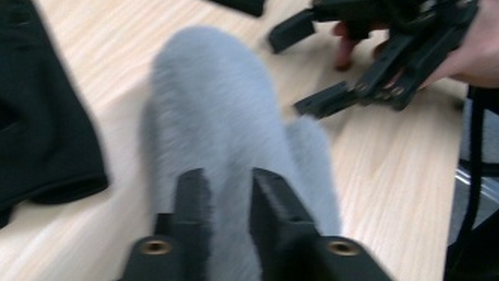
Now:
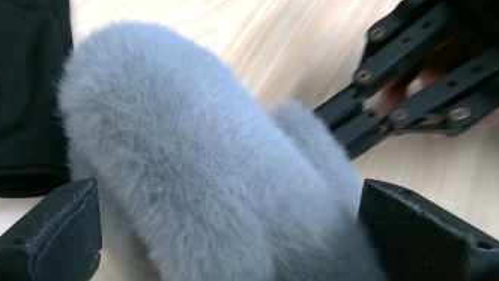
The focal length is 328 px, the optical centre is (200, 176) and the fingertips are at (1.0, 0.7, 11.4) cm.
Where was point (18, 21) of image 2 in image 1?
[21, 63]
